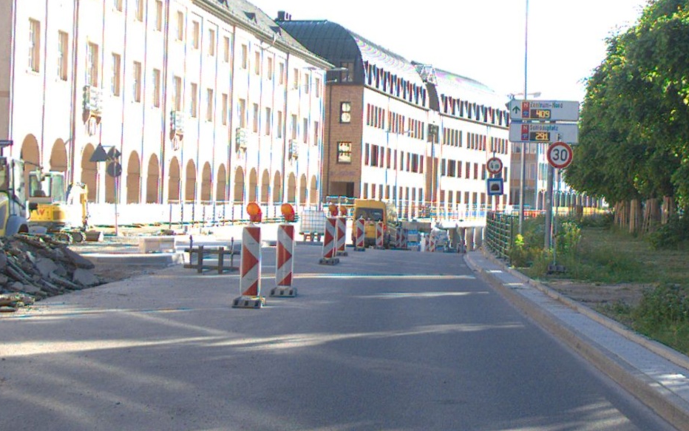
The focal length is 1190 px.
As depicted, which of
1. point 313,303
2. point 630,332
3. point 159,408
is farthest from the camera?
point 313,303

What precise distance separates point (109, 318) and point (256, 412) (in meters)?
7.38

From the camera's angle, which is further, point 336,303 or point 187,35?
point 187,35

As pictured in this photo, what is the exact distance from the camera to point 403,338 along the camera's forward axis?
14.4 metres

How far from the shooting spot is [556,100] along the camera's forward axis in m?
30.8

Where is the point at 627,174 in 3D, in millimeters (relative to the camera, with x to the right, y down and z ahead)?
(12157, -1701, 50738)

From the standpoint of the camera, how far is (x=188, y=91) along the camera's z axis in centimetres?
7177

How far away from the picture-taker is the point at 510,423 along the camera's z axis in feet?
28.4

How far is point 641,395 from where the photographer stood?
10.0m

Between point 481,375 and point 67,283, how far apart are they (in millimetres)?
11682

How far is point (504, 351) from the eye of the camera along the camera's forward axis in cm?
1320

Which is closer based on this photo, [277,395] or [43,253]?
[277,395]

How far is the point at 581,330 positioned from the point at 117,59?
49.1 metres

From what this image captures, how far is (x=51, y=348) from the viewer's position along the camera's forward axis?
41.7ft

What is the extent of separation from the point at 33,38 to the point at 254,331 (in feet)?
123

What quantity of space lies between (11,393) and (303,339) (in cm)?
475

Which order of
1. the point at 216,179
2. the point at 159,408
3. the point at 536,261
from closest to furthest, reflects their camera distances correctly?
the point at 159,408 < the point at 536,261 < the point at 216,179

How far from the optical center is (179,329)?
588 inches

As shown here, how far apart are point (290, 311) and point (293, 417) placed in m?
8.92

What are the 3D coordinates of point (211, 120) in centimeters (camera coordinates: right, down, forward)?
(-858, -587, 7760)

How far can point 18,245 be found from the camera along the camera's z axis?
21.3m

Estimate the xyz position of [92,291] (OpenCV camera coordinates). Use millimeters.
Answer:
(-4193, 1212, 20189)

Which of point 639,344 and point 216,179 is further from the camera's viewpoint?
point 216,179
